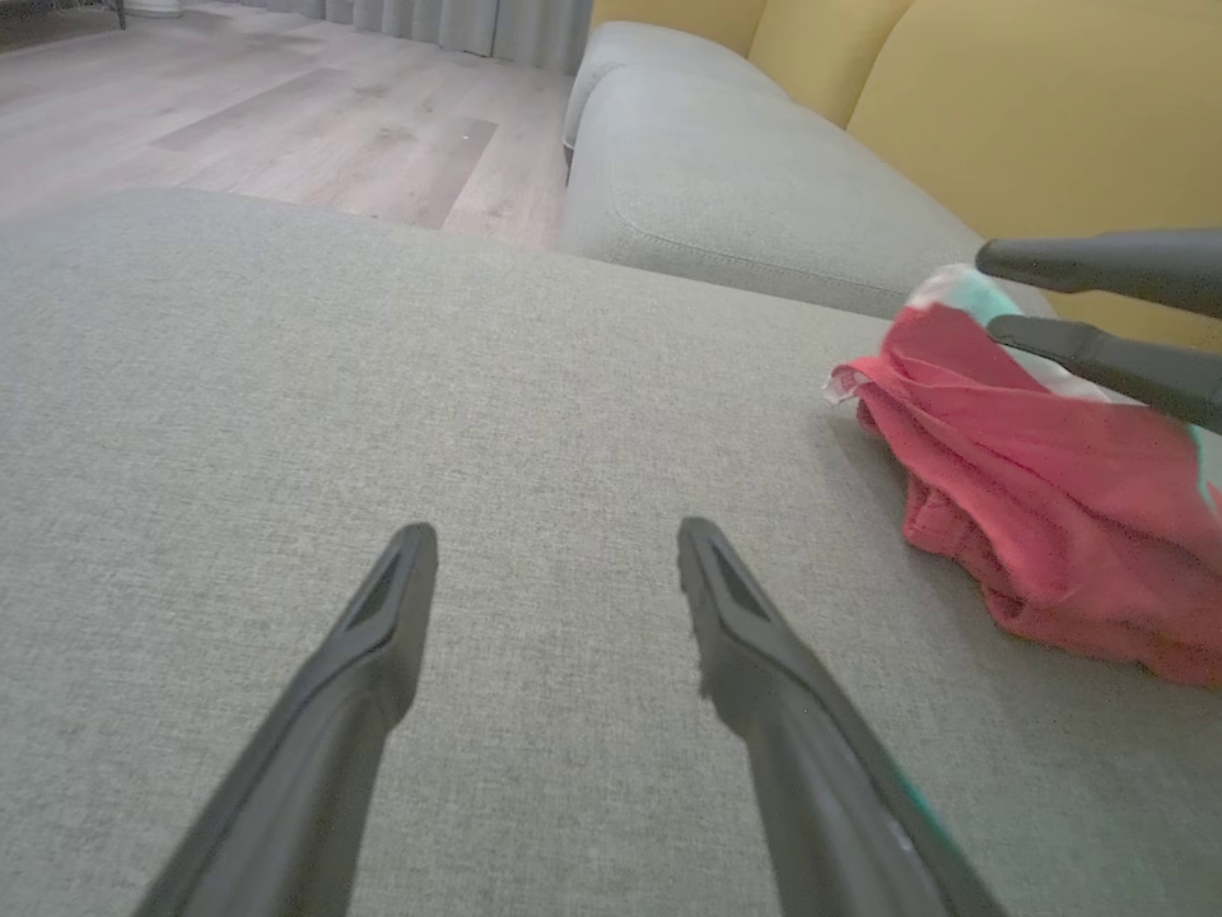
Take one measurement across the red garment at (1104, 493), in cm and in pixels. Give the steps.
Real size: about 8.7 cm
Edges: (1030, 638), (1148, 409)
Size in pixels = sqrt((1148 - 1030)^2 + (638 - 409)^2) = 258 px
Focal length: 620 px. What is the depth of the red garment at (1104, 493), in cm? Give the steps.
Depth = focal length * real size / size in pixels = 620 * 8.7 / 258 = 20.9 cm
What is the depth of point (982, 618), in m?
0.230
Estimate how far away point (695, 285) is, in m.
0.423
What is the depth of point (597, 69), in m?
1.581
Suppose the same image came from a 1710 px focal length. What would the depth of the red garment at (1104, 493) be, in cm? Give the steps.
Depth = focal length * real size / size in pixels = 1710 * 8.7 / 258 = 57.7 cm
